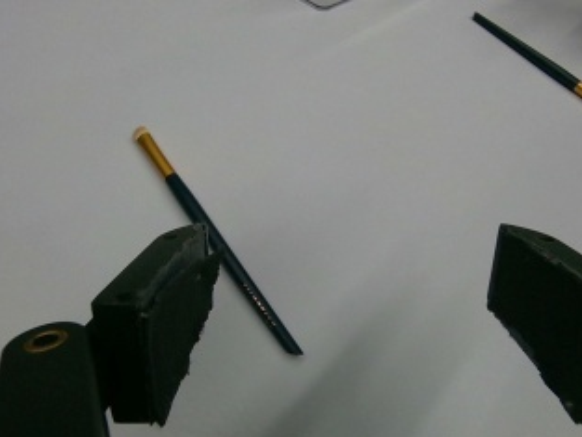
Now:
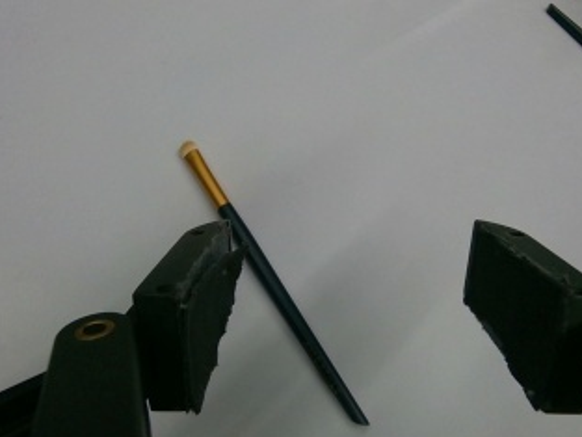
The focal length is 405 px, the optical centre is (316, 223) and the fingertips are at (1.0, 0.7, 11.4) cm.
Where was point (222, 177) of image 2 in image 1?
[171, 155]
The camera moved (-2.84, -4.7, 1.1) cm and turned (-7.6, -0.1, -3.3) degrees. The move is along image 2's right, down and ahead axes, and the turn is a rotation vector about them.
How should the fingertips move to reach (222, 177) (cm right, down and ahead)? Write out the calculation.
Same point in image 1: (171, 155)
Lens distortion: small
Without the rotation = (171, 155) rotated by (7.6, 0.1, 3.3) degrees = (173, 90)
Parallax in y = 90 - 177 = -87 px
Pixels from centre = 90 - 223 = -133 px
Depth = (focal length · move down - pixels from centre · move ahead) / parallax = (405 · (-4.7) - (-133) · 1.1) / (-87) = (-1903.5 - (-146.3)) / (-87) = -1757.2 / (-87) = 20.2 cm
Right of the camera = (x - centre x) · depth / focal length = (222 - 316) · 20.2 / 405 = -4.7 cm
Down from the camera = (y - centre y) · depth / focal length = (177 - 223) · 20.2 / 405 = -2.3 cm
Offset = (right, down, depth) - fingertips = (-4.7, -2.3, 20.2) - (1.0, 0.7, 11.4) = (-5.7, -3.0, 8.8) cm
Between the fingers? no
